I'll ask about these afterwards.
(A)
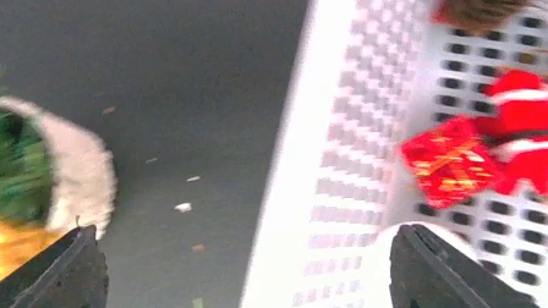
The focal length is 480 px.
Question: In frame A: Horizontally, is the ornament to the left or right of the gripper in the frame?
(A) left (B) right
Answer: (B)

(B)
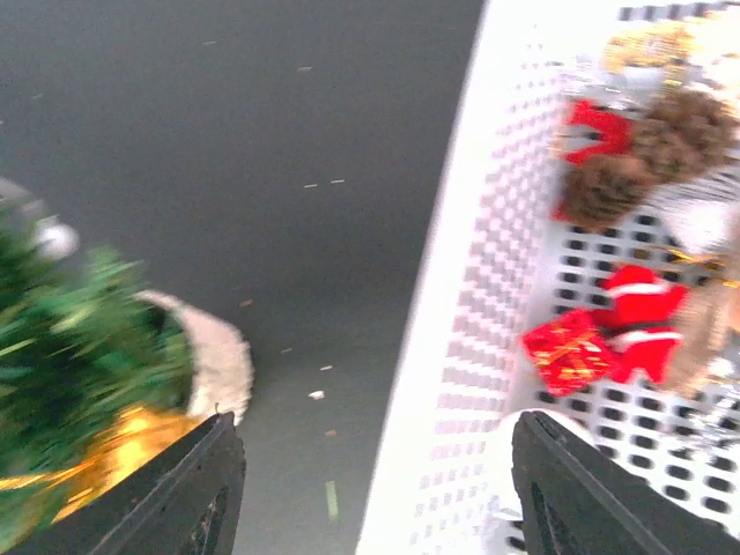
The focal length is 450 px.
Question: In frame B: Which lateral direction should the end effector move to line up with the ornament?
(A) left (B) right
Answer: (B)

